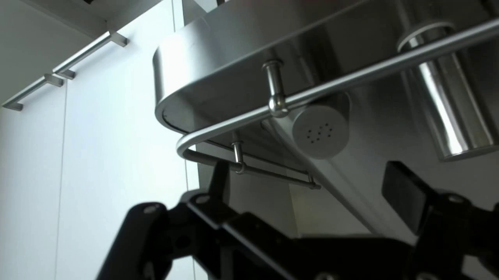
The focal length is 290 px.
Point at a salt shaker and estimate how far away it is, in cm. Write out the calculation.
Location: (320, 133)
Endpoints: (294, 141), (348, 118)
Size in pixels = sqrt((348 - 294)^2 + (141 - 118)^2) = 59 px
True size: about 3.7 cm
Distance from the camera = focal length * true size / size in pixels = 290 * 3.7 / 59 = 18.2 cm
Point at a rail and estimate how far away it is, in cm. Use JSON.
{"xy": [389, 65], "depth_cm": 15.3}
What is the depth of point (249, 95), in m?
0.227
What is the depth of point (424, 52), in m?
0.147
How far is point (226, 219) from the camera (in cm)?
9.7
